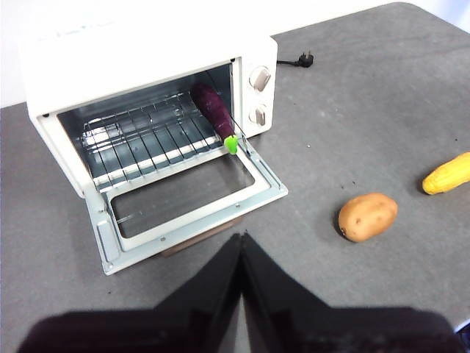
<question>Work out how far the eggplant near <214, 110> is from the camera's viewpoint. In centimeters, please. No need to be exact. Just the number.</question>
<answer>55</answer>
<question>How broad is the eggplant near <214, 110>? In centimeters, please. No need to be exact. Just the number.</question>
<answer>4</answer>
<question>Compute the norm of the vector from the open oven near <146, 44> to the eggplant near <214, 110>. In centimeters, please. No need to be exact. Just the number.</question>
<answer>14</answer>
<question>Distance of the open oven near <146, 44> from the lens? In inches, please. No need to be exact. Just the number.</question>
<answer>20</answer>
